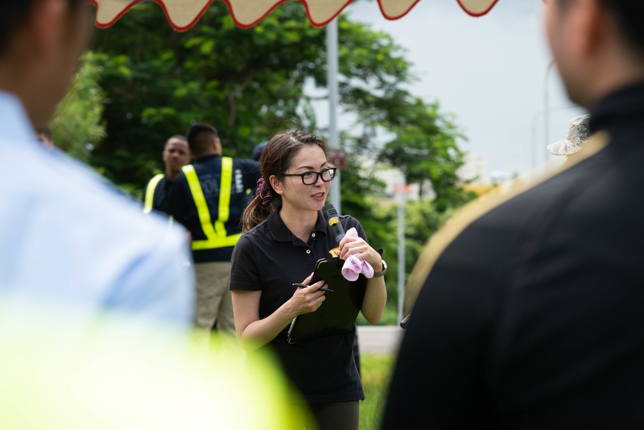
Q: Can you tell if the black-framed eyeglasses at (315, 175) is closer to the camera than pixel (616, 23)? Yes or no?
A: no
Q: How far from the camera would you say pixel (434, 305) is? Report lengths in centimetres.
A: approximately 160.8cm
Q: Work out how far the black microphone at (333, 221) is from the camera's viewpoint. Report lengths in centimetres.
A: approximately 311.6cm
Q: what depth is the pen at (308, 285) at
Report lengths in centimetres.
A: approximately 288.9cm
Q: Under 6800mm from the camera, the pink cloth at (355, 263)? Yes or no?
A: yes
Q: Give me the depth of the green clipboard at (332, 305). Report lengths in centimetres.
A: approximately 295.4cm
